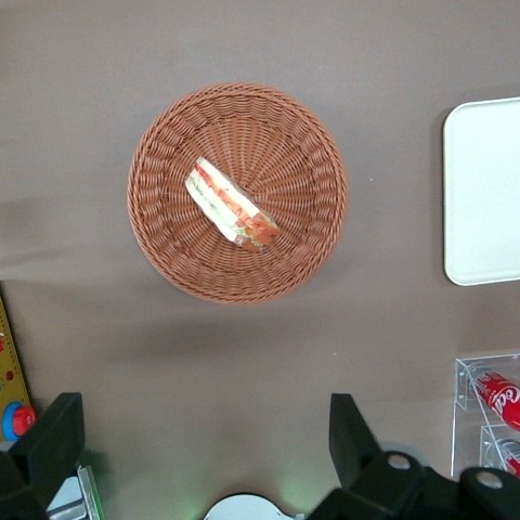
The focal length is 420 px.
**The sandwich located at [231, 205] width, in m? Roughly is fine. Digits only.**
0.05

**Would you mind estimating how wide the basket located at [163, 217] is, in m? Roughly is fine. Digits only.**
0.29

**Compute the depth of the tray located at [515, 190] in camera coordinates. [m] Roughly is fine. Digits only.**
0.62

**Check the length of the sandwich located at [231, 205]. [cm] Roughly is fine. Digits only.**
14

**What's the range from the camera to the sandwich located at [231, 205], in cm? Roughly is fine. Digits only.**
51

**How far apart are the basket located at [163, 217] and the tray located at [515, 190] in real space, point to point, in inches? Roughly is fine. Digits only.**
20

